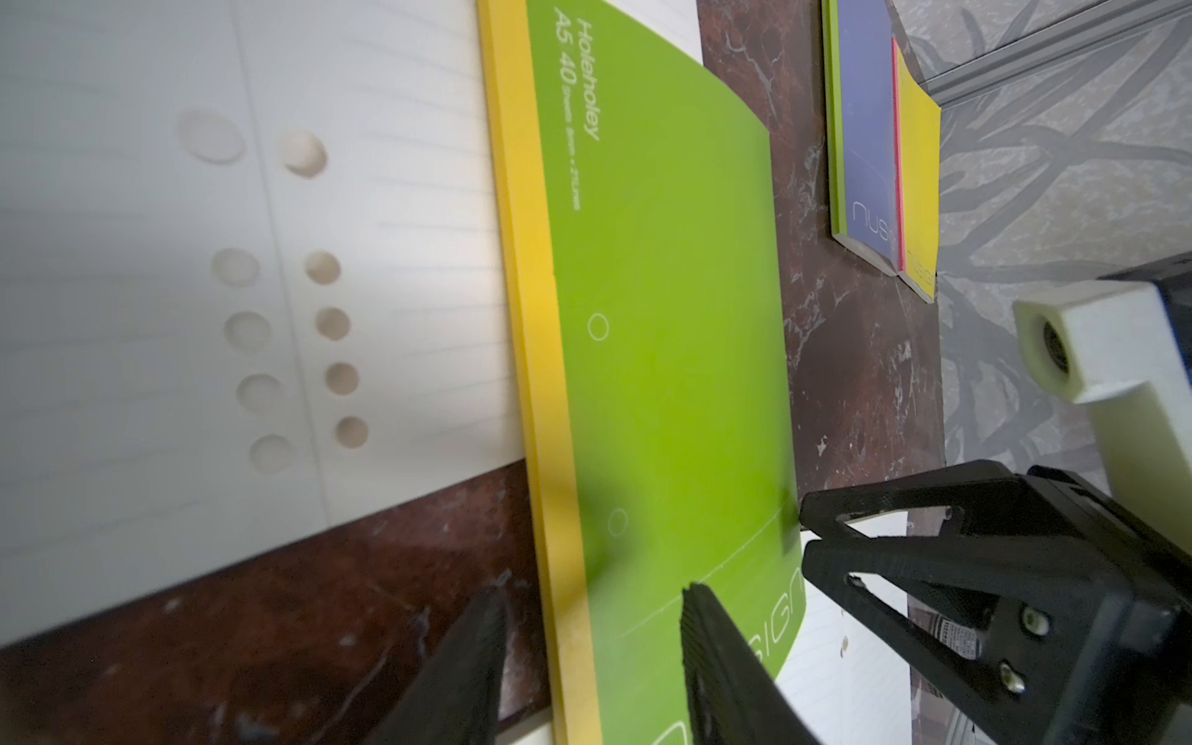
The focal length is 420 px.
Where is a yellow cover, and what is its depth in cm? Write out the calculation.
Location: (916, 120)
Endpoints: (917, 83), (922, 297)
Apparent size = sqrt((922 - 917)^2 + (297 - 83)^2) = 214 px
Physical size: about 21.1 cm
Depth = focal length * physical size / apparent size = 420 * 21.1 / 214 = 41.4 cm
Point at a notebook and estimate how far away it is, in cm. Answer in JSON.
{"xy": [258, 352], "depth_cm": 6.9}
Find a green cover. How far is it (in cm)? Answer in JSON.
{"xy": [660, 197], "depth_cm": 12.8}
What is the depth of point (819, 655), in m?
0.217
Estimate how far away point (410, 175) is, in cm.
8.6
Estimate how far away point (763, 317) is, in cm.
17.9
